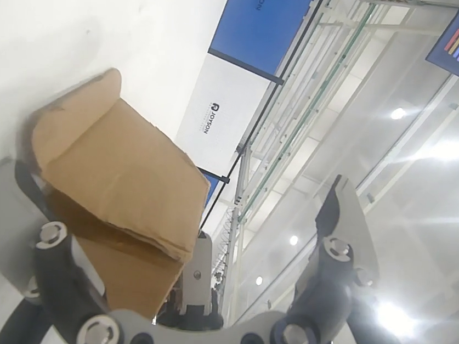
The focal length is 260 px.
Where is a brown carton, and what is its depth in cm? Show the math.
Position in the image: (129, 193)
Endpoints: (70, 93), (178, 277)
Span in the image = sqrt((178 - 70)^2 + (277 - 93)^2) = 213 px
Physical span: about 10.1 cm
Depth = focal length * physical span / span in the image = 260 * 10.1 / 213 = 12.3 cm
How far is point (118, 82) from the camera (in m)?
0.15
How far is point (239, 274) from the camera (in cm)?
658.0
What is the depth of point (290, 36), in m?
2.63
